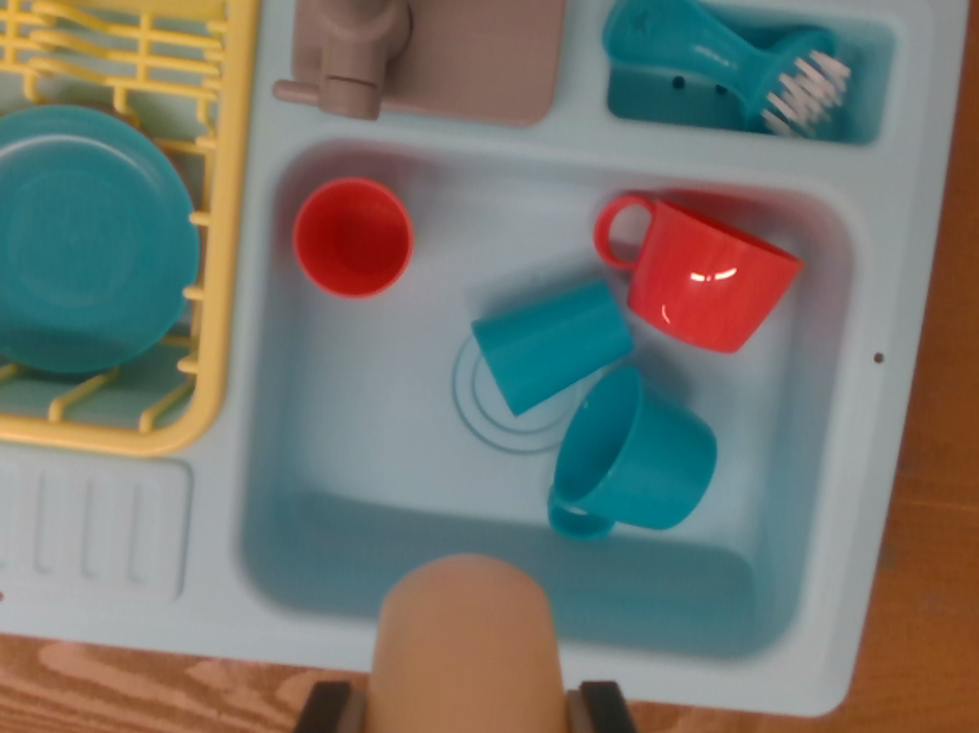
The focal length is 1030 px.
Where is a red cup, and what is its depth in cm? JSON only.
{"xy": [708, 280], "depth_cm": 36.2}
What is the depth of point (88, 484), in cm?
35.6
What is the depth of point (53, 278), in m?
0.391
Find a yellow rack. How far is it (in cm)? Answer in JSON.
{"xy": [5, 12], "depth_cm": 36.9}
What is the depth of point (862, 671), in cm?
47.5
